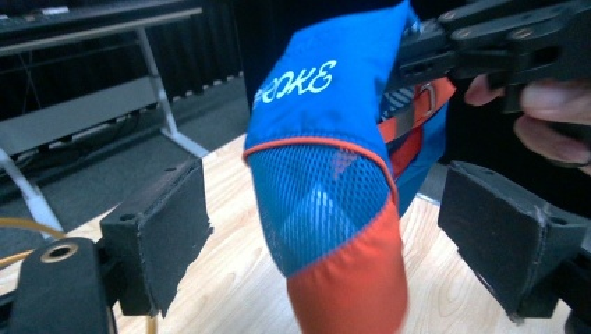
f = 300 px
Are the camera and the spot at (508,187) separated by more than 3.2 cm? Write 1 for yes and 0 for no.
=> 1
What's the distance from my viewpoint to the spot at (163,259)? I need it in cm.
=> 7.5
Does the camera see the spot at (151,177) from a shorter distance than the spot at (237,180)? Write 1 for yes and 0 for no.
=> 0
How much farther than the spot at (508,266) is the spot at (562,66) from the camera? I need it in cm.
=> 4.1
Quick one: depth of the spot at (386,315)? I need it in cm.
=> 8.9
Can you measure the spot at (151,177) to the spot at (508,266)? I need it in cm.
=> 170.6
